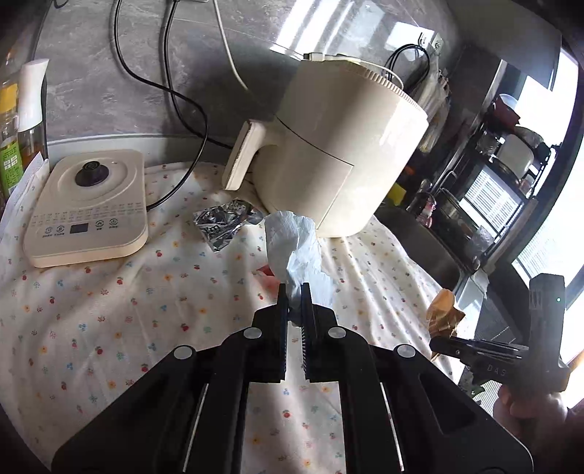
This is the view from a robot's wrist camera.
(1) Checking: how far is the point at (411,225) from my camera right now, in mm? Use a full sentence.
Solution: Seen from the camera, the point at (411,225) lies at a depth of 674 millimeters.
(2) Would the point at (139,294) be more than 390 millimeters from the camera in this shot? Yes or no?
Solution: no
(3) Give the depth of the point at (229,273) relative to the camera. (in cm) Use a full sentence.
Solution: From the lens, the point at (229,273) is about 24.2 centimeters away.
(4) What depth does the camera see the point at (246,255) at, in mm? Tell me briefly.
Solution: The point at (246,255) is at a depth of 263 millimeters.
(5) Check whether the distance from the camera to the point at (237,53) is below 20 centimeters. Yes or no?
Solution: no
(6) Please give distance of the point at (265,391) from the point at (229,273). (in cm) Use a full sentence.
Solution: The actual distance between the point at (265,391) and the point at (229,273) is close to 13.2 centimeters.
